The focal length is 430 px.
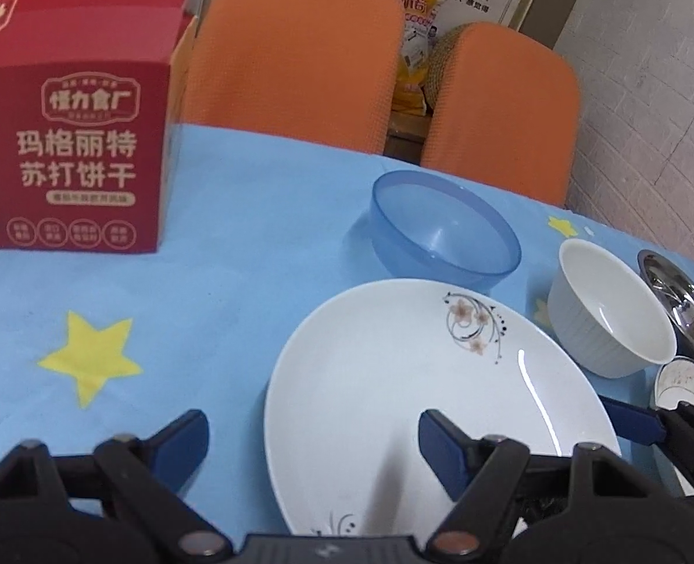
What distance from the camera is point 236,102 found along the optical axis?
0.69 m

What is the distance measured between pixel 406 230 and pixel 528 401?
0.14 m

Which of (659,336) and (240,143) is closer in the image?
(659,336)

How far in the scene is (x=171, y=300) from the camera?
202 millimetres

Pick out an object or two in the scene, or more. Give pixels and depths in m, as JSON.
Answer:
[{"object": "white bowl", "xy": [608, 311], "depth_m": 0.303}, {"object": "red cracker box", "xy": [9, 139], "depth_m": 0.148}, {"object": "steel bowl", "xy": [683, 306], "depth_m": 0.341}, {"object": "blue plastic bowl", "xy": [443, 231], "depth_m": 0.306}]

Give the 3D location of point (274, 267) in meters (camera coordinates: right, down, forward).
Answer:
(-0.040, -0.008, 0.240)

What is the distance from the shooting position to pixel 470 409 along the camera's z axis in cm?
20.0

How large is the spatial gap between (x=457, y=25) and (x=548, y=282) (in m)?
1.09

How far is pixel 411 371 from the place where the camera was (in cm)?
20.1

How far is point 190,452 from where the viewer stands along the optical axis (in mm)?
118

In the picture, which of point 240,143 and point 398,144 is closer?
point 240,143

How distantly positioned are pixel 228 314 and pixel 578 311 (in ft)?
0.66

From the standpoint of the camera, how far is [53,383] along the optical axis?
150mm

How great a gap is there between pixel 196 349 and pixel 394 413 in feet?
0.31

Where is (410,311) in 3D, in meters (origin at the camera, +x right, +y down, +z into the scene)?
(0.032, 0.014, 0.213)

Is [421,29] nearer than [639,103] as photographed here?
No

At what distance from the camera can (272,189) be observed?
0.966 feet

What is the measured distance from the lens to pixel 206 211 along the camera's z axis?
0.26 m
